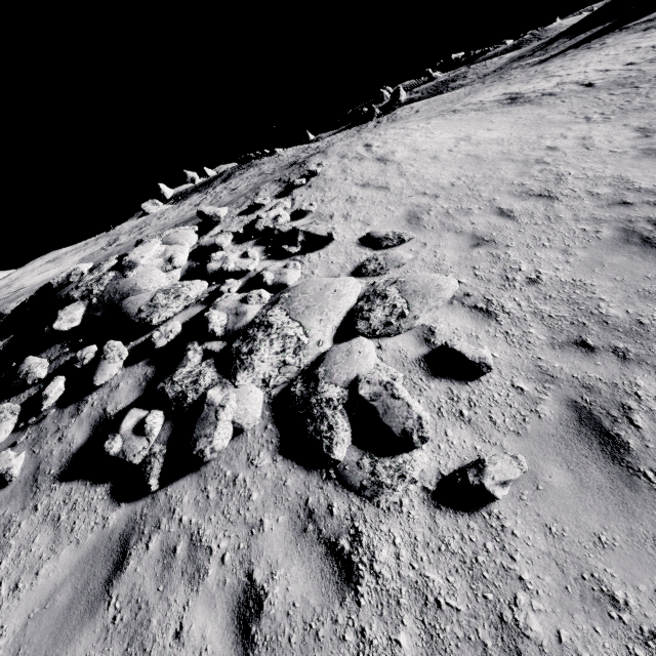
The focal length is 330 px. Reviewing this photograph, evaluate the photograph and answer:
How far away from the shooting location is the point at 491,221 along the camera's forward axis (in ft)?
23.7

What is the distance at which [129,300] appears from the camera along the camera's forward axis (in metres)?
7.51

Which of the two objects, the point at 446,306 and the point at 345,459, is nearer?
the point at 345,459

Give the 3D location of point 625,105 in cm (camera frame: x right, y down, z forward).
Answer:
(1007, -754, 1109)

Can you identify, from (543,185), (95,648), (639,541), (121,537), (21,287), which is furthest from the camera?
(21,287)

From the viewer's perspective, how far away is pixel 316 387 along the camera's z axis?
4.79 metres

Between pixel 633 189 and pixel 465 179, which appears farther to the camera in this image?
pixel 465 179

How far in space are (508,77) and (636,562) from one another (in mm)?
39228

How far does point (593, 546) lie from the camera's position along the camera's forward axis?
2.94 meters

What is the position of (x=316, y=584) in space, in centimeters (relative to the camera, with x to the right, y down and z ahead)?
(-12, 257, 328)

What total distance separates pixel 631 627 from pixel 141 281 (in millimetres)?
9232

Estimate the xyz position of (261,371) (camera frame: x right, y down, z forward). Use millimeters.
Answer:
(-1048, 691, 5199)

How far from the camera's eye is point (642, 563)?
9.06 feet

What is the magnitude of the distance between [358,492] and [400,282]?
12.0ft

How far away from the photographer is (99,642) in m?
3.46

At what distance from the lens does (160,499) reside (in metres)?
4.48

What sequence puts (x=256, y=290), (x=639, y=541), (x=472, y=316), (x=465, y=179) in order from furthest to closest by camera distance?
(x=465, y=179) > (x=256, y=290) > (x=472, y=316) > (x=639, y=541)

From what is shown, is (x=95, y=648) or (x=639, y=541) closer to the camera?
(x=639, y=541)

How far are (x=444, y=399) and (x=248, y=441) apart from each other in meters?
2.80

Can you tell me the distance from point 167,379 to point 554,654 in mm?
5649

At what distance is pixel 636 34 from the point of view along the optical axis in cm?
2298

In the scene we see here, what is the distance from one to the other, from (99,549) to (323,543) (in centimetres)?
303

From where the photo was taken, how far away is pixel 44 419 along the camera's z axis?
20.6 ft
